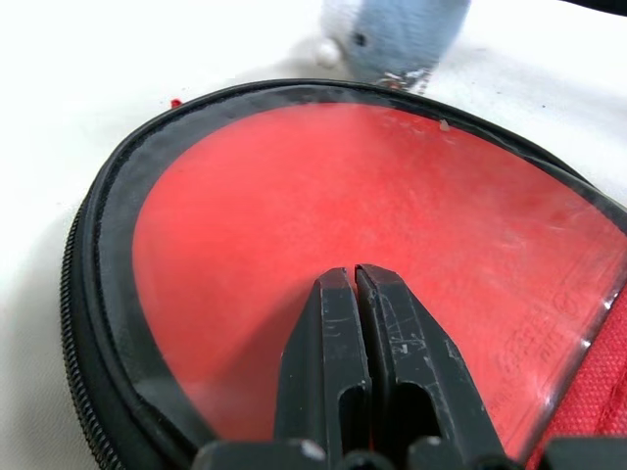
distance from camera to the point at (x=432, y=226): 0.127 m
shallower of the point at (x=520, y=169) and the point at (x=136, y=235): the point at (x=136, y=235)
distance from camera to the point at (x=215, y=292): 0.100 m
